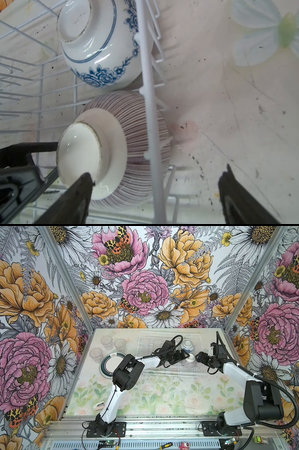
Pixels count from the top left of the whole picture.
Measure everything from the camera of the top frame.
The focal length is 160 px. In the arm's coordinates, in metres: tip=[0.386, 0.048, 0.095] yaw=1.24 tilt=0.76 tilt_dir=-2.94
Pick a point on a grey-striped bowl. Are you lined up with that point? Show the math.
Grey-striped bowl: pixel (129, 151)
Spot straight below the gripper: (188, 153)
Offset right in the picture ~ -0.028 m
Offset up in the picture ~ 0.011 m
Picture right, in the arm's axes = (cos(yaw), sin(yaw)) = (cos(1.24), sin(1.24)) = (0.325, 0.946)
Picture up, in the arm's axes = (-sin(yaw), cos(yaw)) = (-0.946, 0.325)
Move = offset right * picture right + offset up * picture up = -0.028 * (0.325, 0.946) + 0.011 * (-0.946, 0.325) = (-0.020, -0.023) m
New position = tip + move = (0.386, 0.048) + (-0.020, -0.023) = (0.366, 0.025) m
Length of the move = sqrt((-0.020)**2 + (-0.023)**2) = 0.030 m
Lined up (within 0.02 m)? 0.030 >= 0.02, so no
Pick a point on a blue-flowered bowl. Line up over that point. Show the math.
Blue-flowered bowl: pixel (102, 39)
Spot straight below the gripper: (188, 153)
Offset right in the picture ~ -0.058 m
Offset up in the picture ~ 0.103 m
Picture right, in the arm's axes = (cos(yaw), sin(yaw)) = (cos(1.24), sin(1.24)) = (0.325, 0.946)
Picture up, in the arm's axes = (-sin(yaw), cos(yaw)) = (-0.946, 0.325)
Move = offset right * picture right + offset up * picture up = -0.058 * (0.325, 0.946) + 0.103 * (-0.946, 0.325) = (-0.116, -0.021) m
New position = tip + move = (0.386, 0.048) + (-0.116, -0.021) = (0.270, 0.027) m
Length of the move = sqrt((-0.116)**2 + (-0.021)**2) = 0.118 m
Lined up before the move (within 0.02 m)? 0.118 >= 0.02, so no
